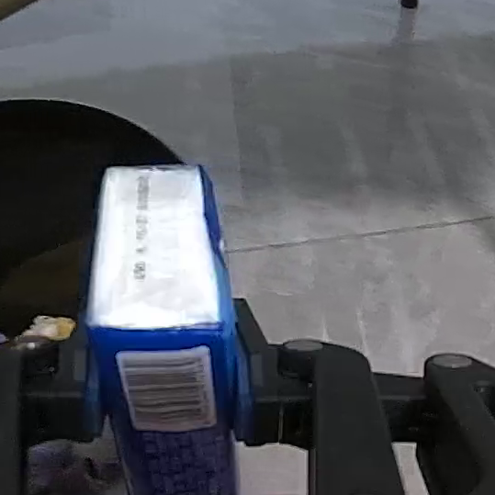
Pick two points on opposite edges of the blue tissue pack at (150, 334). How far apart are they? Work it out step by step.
True span ≈ 2.2 cm
Edge pixels: (89, 339), (234, 328)
Apparent span = sqrt((234 - 89)^2 + (339 - 328)^2) = 145 px
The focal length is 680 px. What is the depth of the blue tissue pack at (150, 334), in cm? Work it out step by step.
Depth = focal length * true span / apparent span = 680 * 2.2 / 145 = 10.3 cm
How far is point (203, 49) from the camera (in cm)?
78.2
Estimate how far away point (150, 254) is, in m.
0.116
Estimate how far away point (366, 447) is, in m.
0.068
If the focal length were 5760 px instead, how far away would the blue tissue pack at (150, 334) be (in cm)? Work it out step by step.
Depth = focal length * true span / apparent span = 5760 * 2.2 / 145 = 87.4 cm
